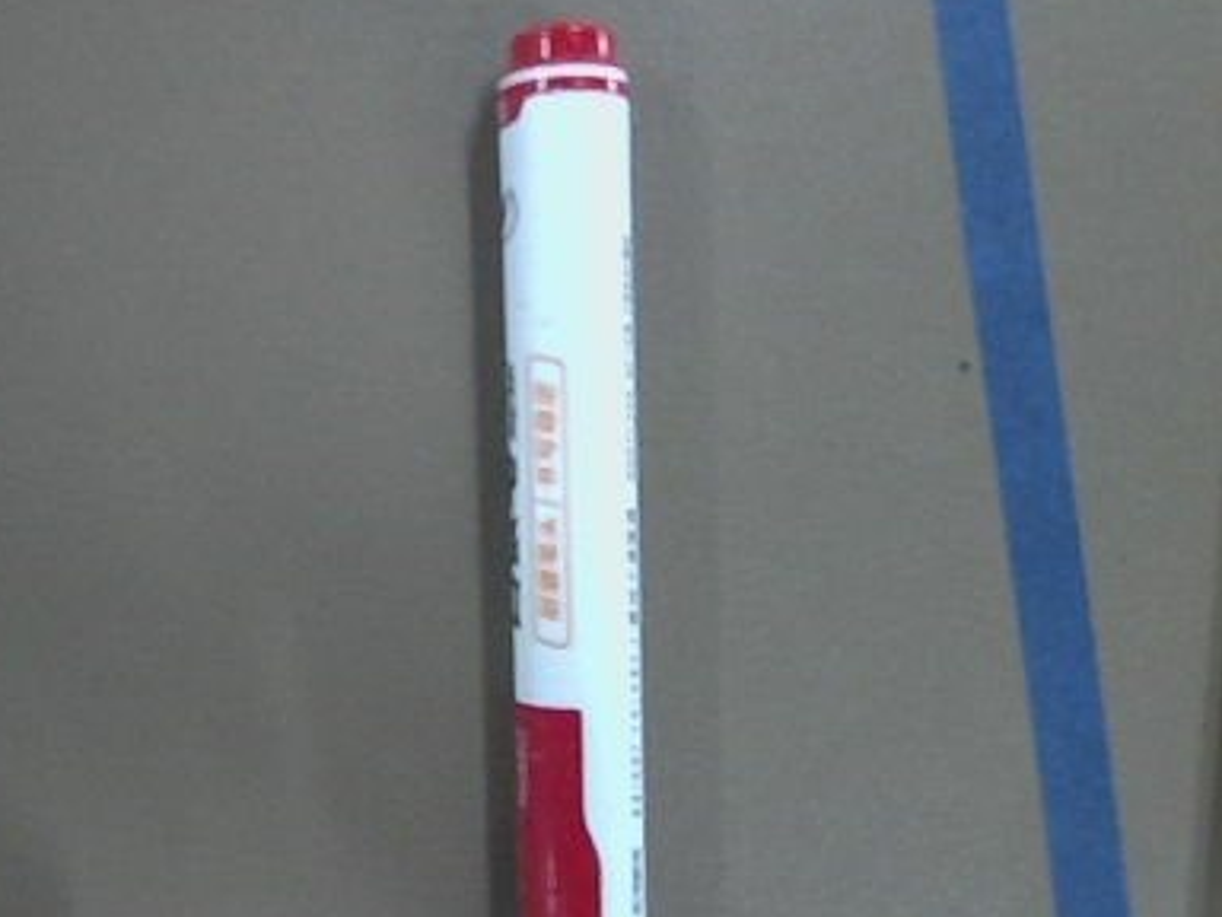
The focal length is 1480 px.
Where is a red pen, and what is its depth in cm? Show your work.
Pixel: (564, 125)
Edge pixels: (516, 629), (636, 626)
Apparent size = √((636 - 516)² + (629 - 626)²) = 120 px
Physical size ≈ 1.4 cm
Distance from the camera = focal length · physical size / apparent size = 1480 · 1.4 / 120 = 17.3 cm
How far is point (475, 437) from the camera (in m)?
0.184
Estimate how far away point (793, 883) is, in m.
0.187
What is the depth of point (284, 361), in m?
0.182
